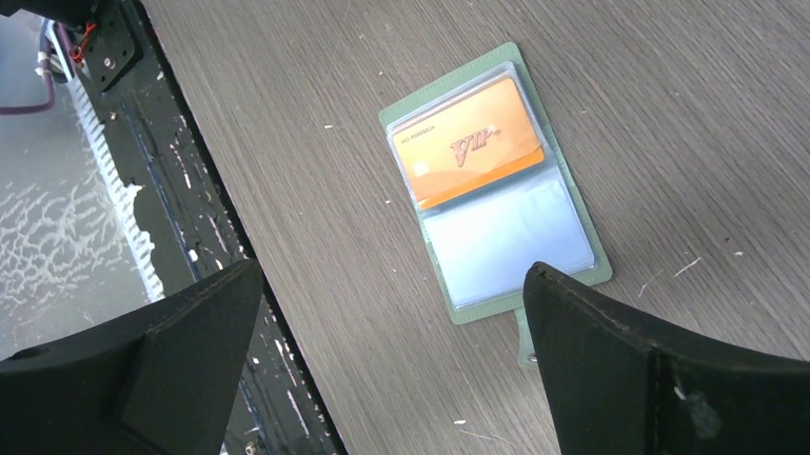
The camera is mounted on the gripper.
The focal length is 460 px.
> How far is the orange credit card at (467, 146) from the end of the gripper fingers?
15.6 centimetres
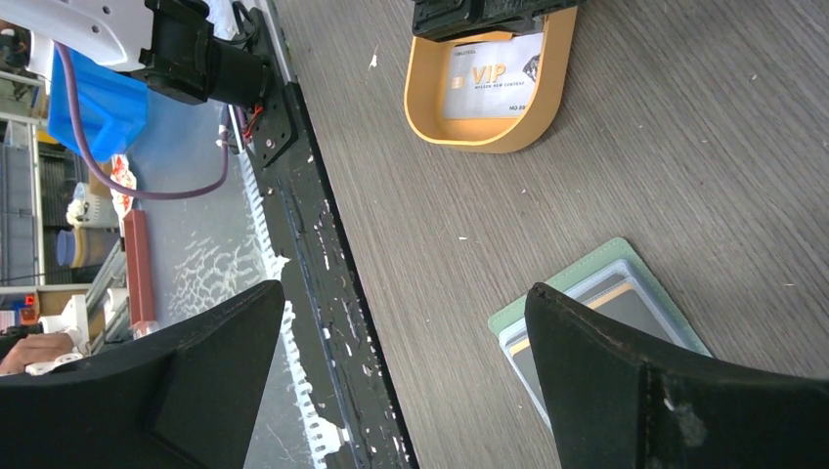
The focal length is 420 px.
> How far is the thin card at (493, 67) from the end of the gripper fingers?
20.9 centimetres
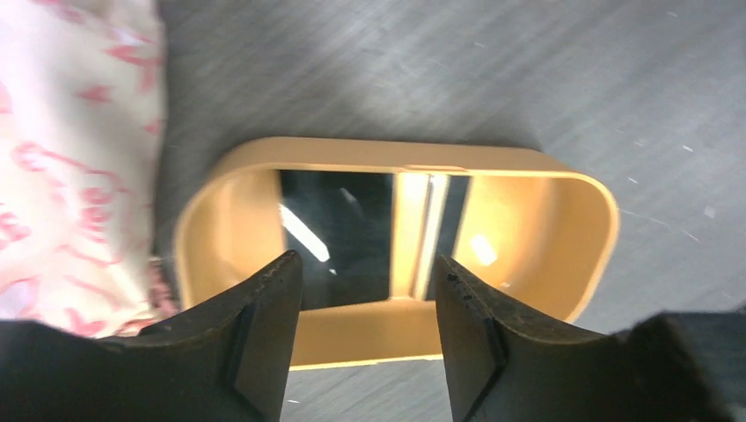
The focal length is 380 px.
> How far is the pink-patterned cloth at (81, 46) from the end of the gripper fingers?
10.6 centimetres
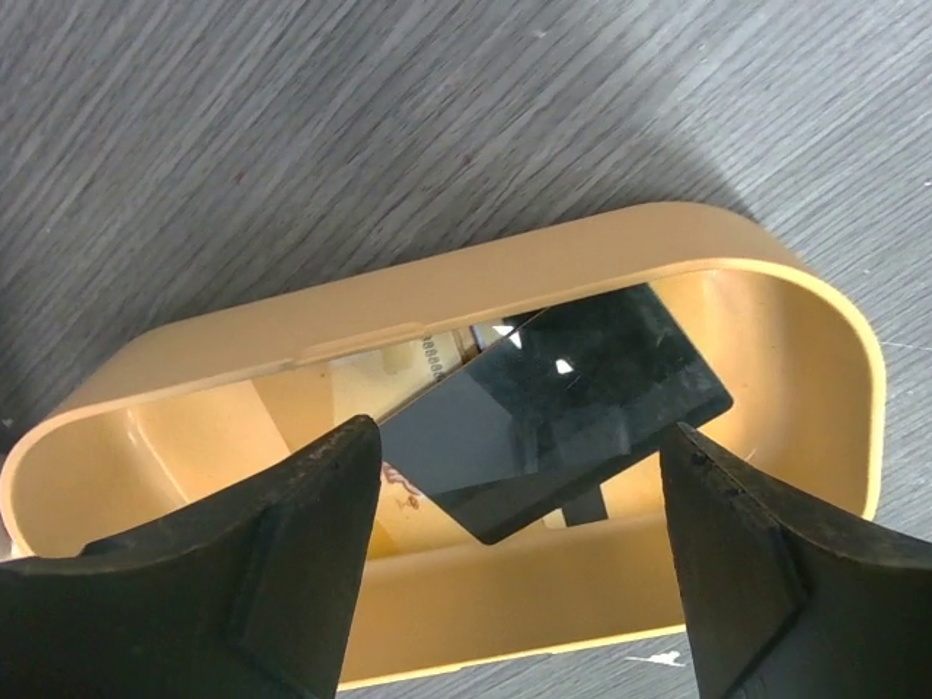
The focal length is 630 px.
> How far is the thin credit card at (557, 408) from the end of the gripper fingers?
1.9 centimetres
